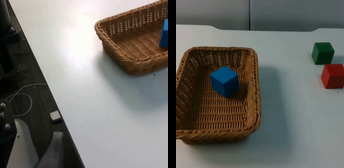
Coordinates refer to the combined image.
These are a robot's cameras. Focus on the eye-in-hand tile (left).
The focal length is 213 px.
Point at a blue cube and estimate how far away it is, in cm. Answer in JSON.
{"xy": [164, 33], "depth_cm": 54.4}
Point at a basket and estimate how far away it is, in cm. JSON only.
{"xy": [134, 38], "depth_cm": 60.9}
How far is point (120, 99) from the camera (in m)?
0.487
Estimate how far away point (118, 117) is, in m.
0.456
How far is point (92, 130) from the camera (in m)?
0.442
